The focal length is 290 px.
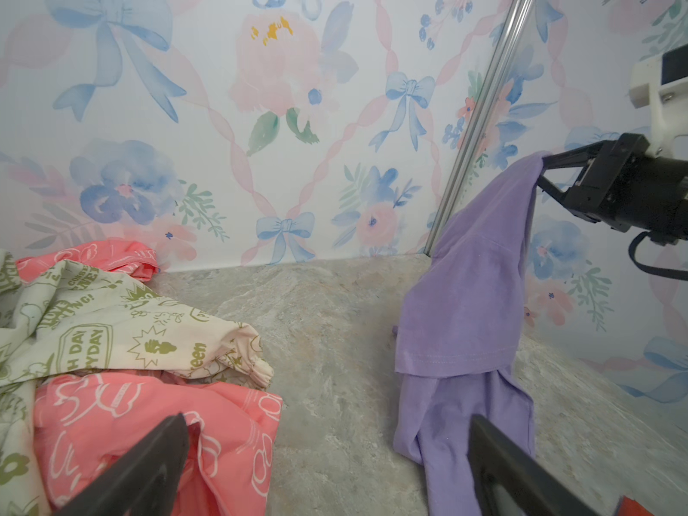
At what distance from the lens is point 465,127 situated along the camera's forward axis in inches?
32.27

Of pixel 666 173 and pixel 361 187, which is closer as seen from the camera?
pixel 666 173

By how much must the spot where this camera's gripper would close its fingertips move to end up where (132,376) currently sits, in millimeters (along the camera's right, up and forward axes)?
(-160, -34, 122)

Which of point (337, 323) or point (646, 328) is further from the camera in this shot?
point (646, 328)

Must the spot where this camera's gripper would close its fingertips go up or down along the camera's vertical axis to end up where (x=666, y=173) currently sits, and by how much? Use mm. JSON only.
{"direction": "up", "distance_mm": 118}

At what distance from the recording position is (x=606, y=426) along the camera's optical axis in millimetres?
457

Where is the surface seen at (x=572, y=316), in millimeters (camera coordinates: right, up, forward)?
(501, -121, 669)

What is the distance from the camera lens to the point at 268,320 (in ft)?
1.569

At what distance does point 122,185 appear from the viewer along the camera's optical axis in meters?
0.457

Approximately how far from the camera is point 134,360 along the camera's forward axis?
237 mm

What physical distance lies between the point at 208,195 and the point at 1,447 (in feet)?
1.417

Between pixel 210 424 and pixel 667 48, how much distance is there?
85.8 centimetres

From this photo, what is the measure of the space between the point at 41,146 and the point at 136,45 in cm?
19.2

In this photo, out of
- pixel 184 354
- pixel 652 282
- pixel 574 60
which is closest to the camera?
pixel 184 354

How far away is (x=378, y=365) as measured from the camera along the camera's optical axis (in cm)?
44.9

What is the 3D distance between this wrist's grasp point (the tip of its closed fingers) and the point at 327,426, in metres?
0.285

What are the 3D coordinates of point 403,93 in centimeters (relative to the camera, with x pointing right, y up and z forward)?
(13.2, 34.9, 67.5)

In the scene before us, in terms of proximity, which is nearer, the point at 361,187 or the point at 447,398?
the point at 447,398

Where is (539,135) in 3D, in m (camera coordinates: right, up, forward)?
(0.451, 0.264, 0.708)

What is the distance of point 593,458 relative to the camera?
0.401 m

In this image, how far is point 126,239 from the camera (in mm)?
489

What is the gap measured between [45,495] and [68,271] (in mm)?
212

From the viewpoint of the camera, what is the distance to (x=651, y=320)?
1.872 feet

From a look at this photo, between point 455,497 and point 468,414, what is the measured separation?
97 millimetres

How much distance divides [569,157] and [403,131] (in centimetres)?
44.9

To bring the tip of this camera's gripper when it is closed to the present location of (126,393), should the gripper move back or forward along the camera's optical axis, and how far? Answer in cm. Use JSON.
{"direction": "forward", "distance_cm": 10.6}

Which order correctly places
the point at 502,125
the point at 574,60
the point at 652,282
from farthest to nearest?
1. the point at 502,125
2. the point at 574,60
3. the point at 652,282
